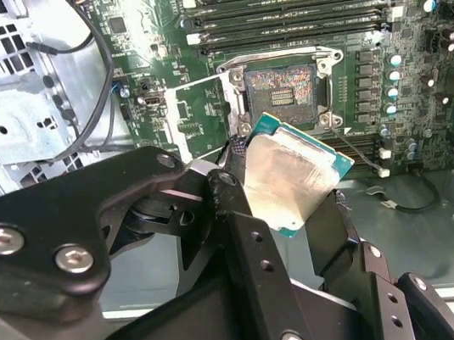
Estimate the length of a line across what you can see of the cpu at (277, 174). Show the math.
Actual span ≈ 3.9 cm
Opposite edges: (245, 156), (321, 199)
Apparent span = √((321 - 245)² + (199 - 156)²) = 87 px
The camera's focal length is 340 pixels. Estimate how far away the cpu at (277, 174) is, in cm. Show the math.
Distance from the camera = focal length × actual span / apparent span = 340 × 3.9 / 87 = 15.2 cm
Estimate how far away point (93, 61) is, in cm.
28.8
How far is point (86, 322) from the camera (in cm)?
6.0
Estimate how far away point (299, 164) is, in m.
0.141
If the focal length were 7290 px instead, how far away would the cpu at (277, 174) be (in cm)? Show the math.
Distance from the camera = focal length × actual span / apparent span = 7290 × 3.9 / 87 = 326.8 cm
